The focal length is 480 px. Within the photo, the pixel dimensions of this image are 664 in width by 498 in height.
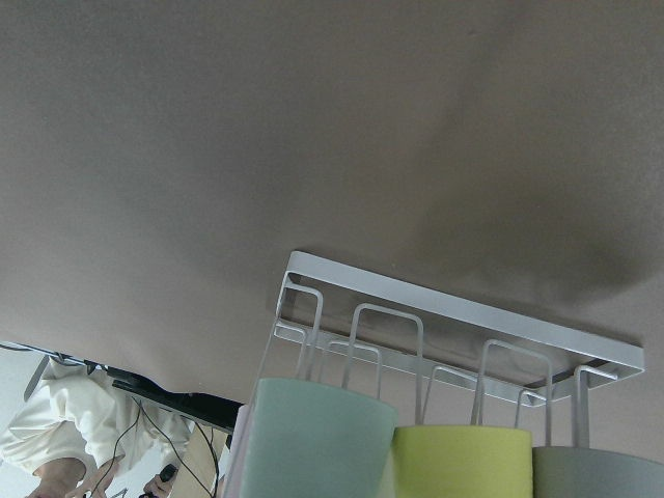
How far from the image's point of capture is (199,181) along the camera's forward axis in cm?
25.4

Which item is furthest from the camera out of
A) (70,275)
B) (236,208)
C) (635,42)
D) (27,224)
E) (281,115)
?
(70,275)

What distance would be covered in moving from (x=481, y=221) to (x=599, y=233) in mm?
51

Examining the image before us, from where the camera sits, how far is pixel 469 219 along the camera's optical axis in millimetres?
229

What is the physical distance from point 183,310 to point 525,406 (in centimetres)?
31.5

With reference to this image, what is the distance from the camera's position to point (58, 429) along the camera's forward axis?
153.0 cm

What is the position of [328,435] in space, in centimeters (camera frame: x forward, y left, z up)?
(22.4, 0.2, -8.5)

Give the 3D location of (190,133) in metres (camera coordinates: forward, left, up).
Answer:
(0.222, 0.065, 0.055)

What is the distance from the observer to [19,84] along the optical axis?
0.22 meters

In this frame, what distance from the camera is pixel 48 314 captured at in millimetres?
579

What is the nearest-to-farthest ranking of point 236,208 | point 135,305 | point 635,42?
point 635,42, point 236,208, point 135,305

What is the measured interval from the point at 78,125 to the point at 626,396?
0.42 meters

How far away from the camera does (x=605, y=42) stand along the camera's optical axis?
0.464ft

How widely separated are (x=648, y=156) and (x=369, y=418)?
0.524ft

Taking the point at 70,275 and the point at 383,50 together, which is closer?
the point at 383,50

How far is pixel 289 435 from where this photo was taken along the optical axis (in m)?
0.23

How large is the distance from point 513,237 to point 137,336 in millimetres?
475

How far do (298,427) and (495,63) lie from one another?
6.85 inches

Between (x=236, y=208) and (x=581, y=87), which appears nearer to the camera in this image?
(x=581, y=87)

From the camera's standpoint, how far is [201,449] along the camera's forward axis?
1.28 metres

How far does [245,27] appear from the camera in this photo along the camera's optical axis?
16.6cm

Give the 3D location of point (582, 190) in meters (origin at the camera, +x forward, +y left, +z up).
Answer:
(0.196, -0.102, 0.025)

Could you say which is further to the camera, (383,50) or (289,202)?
(289,202)
